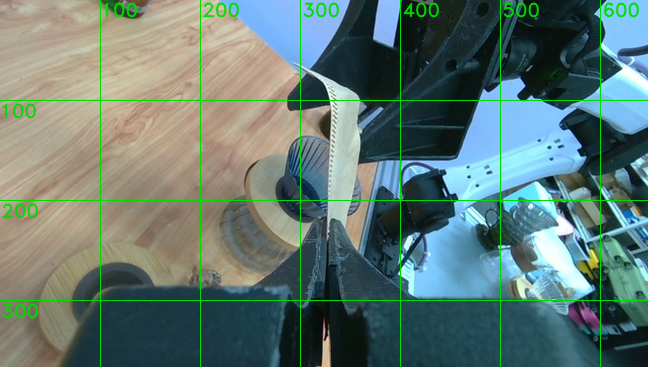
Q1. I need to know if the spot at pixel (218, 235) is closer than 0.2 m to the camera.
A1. No.

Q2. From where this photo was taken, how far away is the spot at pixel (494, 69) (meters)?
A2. Approx. 0.200 m.

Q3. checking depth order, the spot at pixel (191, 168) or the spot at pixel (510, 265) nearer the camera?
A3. The spot at pixel (191, 168).

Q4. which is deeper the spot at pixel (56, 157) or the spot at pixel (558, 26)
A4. The spot at pixel (56, 157).

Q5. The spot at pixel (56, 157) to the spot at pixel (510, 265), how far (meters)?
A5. Approx. 0.860 m.

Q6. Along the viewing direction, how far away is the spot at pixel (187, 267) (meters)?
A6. Approx. 0.358 m.

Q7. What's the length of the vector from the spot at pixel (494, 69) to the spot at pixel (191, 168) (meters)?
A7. Approx. 0.362 m.

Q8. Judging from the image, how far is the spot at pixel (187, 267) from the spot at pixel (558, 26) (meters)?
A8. Approx. 0.405 m.

